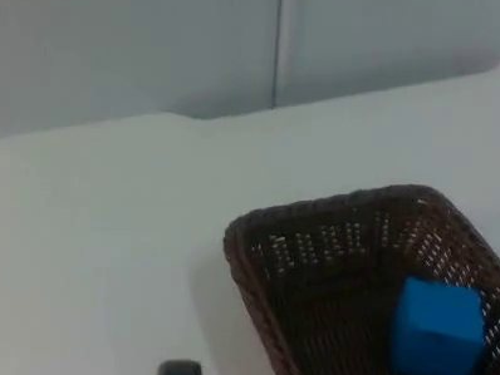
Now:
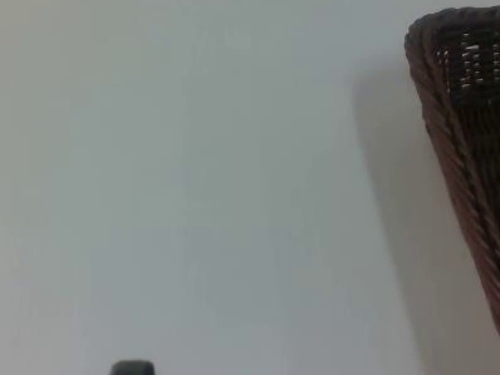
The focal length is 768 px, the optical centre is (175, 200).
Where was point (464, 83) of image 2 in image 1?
[279, 268]
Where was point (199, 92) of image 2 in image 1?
[52, 301]
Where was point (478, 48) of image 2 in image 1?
[284, 239]
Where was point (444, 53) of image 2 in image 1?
[258, 247]
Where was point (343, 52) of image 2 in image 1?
[177, 246]
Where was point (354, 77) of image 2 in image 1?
[189, 269]
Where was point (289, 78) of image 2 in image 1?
[132, 277]
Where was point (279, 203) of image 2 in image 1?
out of view
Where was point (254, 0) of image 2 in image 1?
[93, 205]
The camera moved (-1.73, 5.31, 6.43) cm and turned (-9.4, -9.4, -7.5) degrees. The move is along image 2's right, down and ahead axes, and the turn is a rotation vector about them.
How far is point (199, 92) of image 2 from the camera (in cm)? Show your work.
Match in image 1: (52, 301)
Lens distortion: small
With the camera's turn undone = (52, 301) rotated by (9.4, 9.4, 7.5) degrees = (176, 166)
Parallax in y = 166 − 92 = 74 px
Pixels from centre = 166 − 200 = -34 px
Depth = (focal length × move down − pixels from centre × move ahead) ÷ parallax = (768 × 5.31 − (-34) × 6.43) ÷ 74 = (4078.08 − (-218.62)) ÷ 74 = 4296.7 ÷ 74 = 58.1 cm
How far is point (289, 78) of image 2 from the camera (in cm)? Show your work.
Match in image 1: (132, 277)
Lens distortion: small
With the camera's turn undone = (132, 277) rotated by (9.4, 9.4, 7.5) degrees = (257, 153)
Parallax in y = 153 − 78 = 75 px
Pixels from centre = 153 − 200 = -47 px
Depth = (focal length × move down − pixels from centre × move ahead) ÷ parallax = (768 × 5.31 − (-47) × 6.43) ÷ 75 = (4078.08 − (-302.21)) ÷ 75 = 4380.29 ÷ 75 = 58.4 cm
